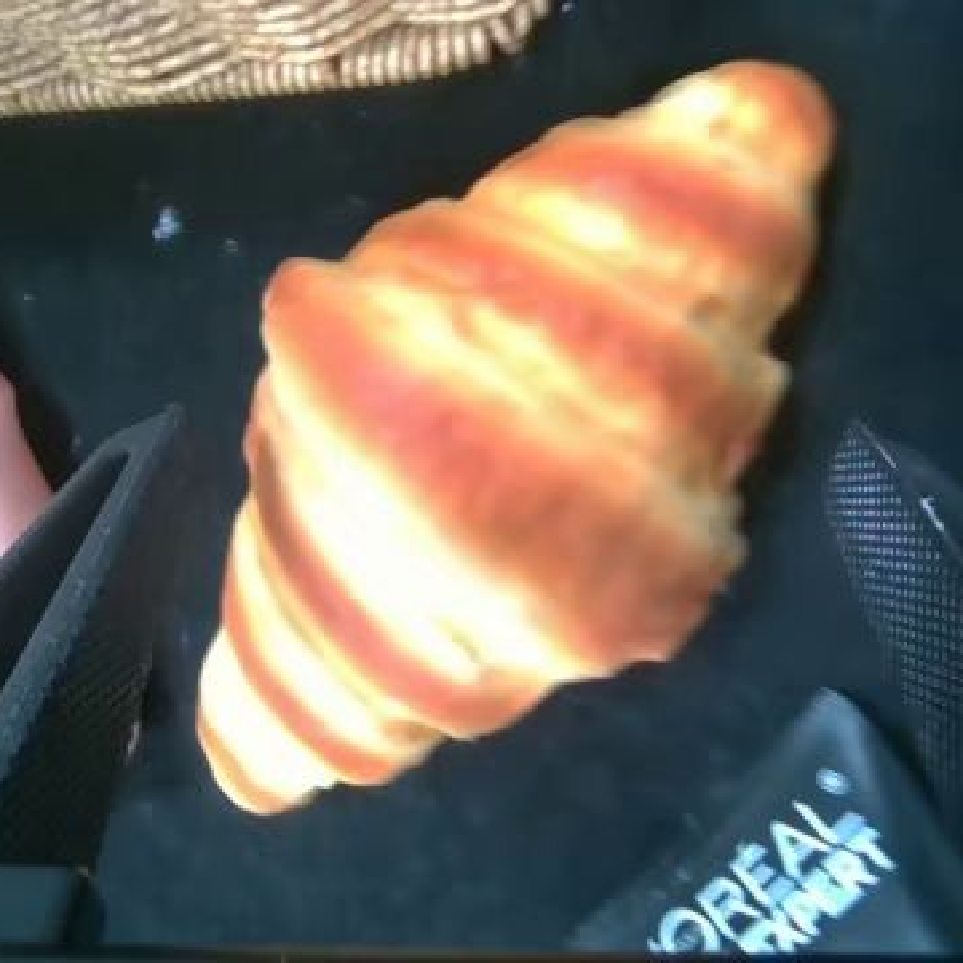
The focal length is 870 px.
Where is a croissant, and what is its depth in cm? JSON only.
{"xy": [506, 426], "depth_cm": 11.2}
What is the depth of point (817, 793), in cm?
15.1
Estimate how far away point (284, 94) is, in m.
0.16
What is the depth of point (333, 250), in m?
0.16
